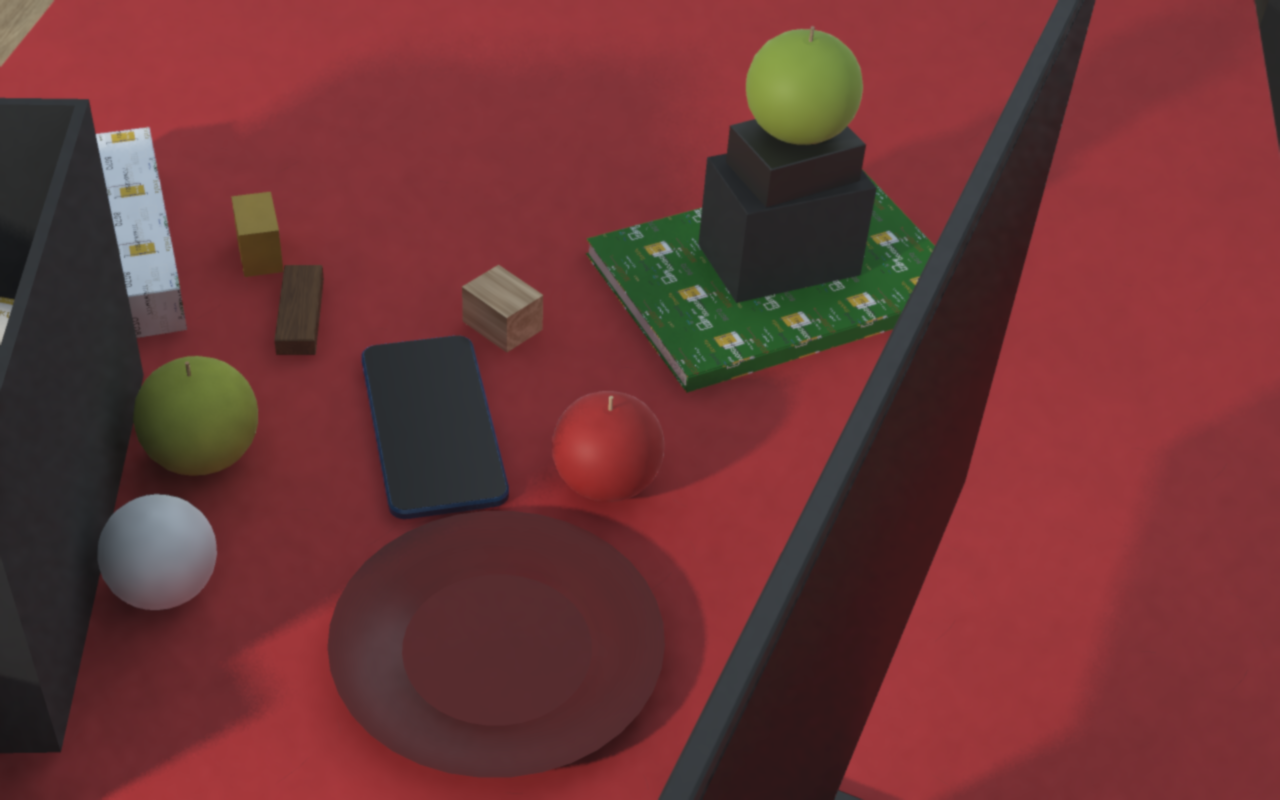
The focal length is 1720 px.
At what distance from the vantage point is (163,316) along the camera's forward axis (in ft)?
3.847

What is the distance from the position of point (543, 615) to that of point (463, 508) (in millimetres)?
98

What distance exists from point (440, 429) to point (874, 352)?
0.312 metres

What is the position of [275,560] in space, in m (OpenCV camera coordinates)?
(-0.221, 0.097, 1.044)

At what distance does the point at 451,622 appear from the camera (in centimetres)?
101.2

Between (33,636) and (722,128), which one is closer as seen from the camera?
(33,636)

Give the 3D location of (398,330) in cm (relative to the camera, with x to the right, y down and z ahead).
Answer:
(-16.8, -4.8, 119.9)

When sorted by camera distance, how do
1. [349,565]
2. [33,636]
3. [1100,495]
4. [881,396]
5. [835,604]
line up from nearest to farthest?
[881,396]
[835,604]
[33,636]
[349,565]
[1100,495]

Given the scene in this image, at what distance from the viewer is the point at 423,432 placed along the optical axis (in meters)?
1.118

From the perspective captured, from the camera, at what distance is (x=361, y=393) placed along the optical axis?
1152 mm

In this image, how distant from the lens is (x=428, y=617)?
3.327 ft

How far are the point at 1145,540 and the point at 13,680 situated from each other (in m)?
0.679

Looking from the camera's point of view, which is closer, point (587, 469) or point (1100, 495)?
point (587, 469)

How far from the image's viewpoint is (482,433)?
1.120 meters

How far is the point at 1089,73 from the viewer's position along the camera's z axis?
1484 mm

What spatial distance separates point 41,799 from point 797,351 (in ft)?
1.858

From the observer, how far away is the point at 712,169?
1.202m
